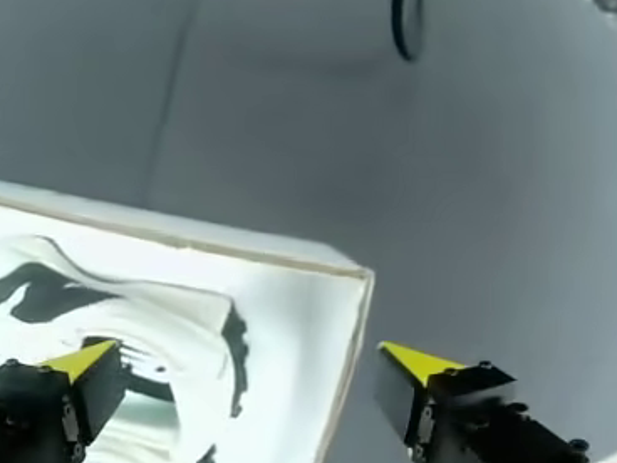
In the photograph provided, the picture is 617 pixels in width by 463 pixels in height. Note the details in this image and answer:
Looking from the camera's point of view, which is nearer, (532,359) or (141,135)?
(141,135)

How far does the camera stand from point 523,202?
28.7cm

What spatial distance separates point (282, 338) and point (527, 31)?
38.5 cm

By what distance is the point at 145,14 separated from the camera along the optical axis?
0.23m

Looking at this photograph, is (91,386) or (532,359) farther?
(532,359)

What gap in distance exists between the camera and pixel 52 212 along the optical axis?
0.14m

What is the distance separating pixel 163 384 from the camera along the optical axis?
0.679 feet

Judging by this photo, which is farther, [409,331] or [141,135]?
[409,331]

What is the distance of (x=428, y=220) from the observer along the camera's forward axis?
27.2 cm

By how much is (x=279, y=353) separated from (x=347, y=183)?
0.444 ft

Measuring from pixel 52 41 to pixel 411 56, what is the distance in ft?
1.02

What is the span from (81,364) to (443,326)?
0.901 ft

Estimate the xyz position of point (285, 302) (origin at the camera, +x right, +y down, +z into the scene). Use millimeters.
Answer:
(-16, 52, 254)

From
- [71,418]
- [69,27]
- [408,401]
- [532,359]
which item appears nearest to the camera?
[71,418]

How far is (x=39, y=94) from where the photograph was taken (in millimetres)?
218

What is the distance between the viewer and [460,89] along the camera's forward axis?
0.27 m

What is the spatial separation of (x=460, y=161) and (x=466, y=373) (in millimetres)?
229

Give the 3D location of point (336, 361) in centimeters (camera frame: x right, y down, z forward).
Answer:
(1.5, 6.4, 16.7)

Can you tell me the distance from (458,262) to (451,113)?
12.3 centimetres

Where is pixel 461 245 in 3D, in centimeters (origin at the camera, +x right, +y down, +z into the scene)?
(13.0, 1.3, 27.9)

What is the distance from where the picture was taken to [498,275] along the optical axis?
287 mm

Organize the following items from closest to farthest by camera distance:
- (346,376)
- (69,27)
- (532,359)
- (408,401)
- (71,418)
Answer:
(71,418)
(408,401)
(346,376)
(69,27)
(532,359)

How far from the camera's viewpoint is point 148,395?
20.7 centimetres
